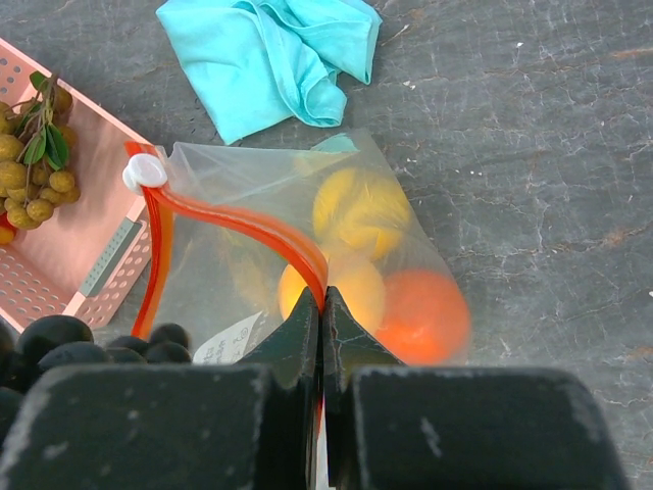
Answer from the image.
Find the depth of the pink basket near (51, 264). Answer in inches. Answer in JSON.
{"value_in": 17.8}

Find the depth of the spot at (503, 341). Answer in inches. Answer in JSON.
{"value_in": 14.1}

Find the depth of the zip-top bag near (219, 280). Answer in inches. Answer in JSON.
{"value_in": 16.2}

